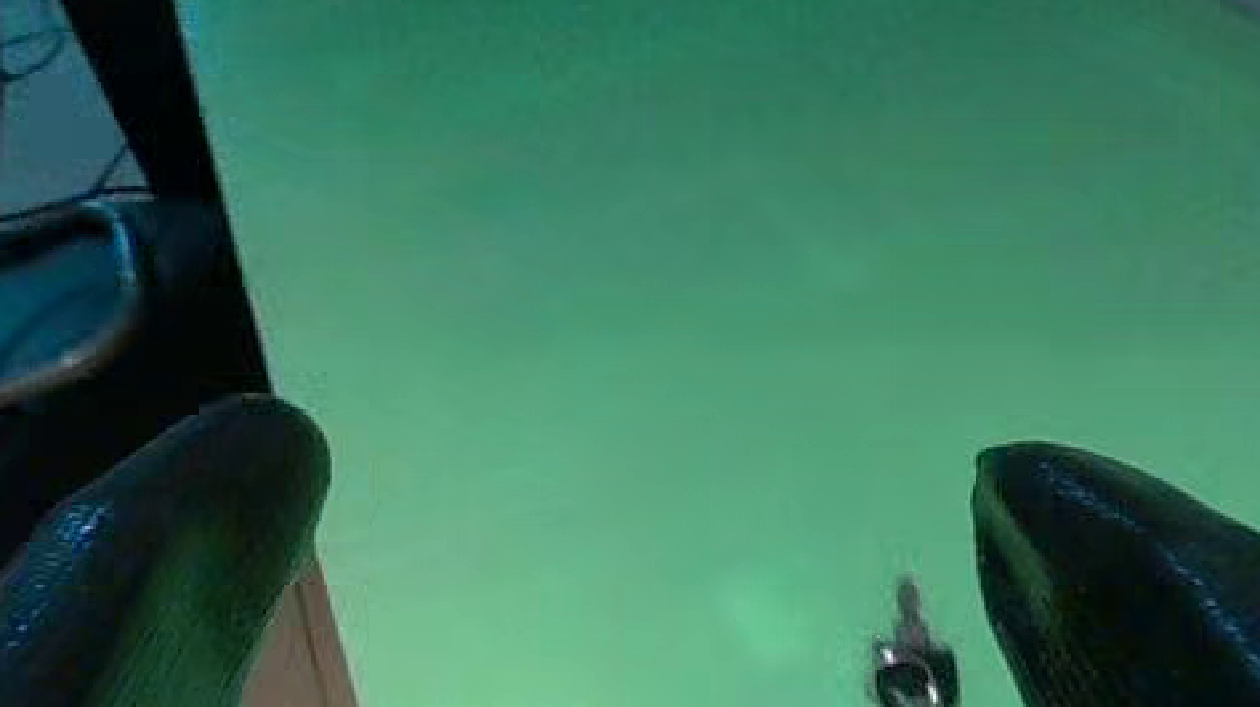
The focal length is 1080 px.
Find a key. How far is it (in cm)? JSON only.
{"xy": [913, 671], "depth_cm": 27.2}
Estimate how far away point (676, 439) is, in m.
0.339
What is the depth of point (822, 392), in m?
0.345
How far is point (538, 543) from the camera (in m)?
0.319
